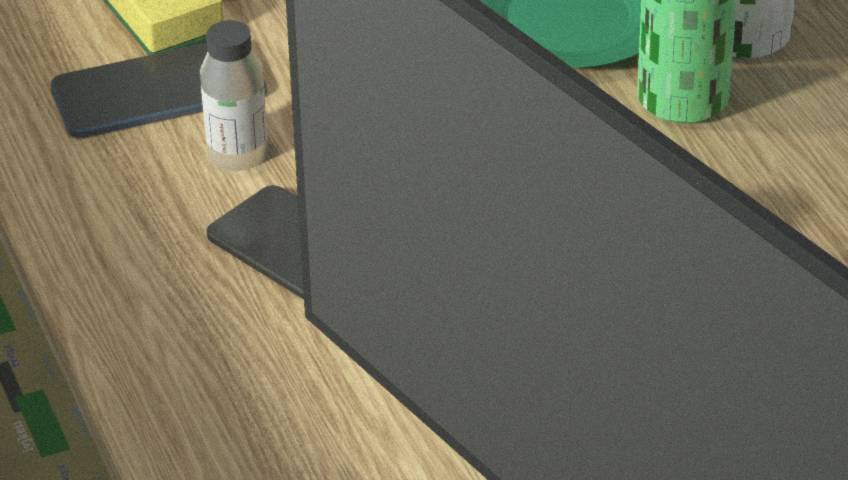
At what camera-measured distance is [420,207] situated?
4.814ft

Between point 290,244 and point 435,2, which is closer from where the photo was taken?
point 435,2

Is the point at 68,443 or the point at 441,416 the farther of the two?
the point at 68,443

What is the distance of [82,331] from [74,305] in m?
0.026

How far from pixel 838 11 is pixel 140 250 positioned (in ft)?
1.848

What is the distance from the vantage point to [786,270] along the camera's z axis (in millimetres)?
1214

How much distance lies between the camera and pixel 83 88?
1954 millimetres

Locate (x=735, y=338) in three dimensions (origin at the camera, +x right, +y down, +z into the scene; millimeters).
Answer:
(146, 46, 1271)

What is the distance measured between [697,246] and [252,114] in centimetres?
65.7

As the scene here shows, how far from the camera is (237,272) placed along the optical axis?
71.37 inches

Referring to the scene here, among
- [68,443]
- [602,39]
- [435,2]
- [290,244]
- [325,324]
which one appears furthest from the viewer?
[68,443]

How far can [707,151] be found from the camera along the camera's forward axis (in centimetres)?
190.1

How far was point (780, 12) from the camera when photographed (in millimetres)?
1955

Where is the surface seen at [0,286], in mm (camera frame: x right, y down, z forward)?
(-469, 52, 3014)

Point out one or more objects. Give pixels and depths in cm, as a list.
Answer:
- phone (131, 92): 194.9 cm

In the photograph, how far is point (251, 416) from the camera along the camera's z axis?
5.609 feet

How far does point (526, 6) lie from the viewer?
79.81 inches

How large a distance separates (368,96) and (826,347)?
13.68 inches
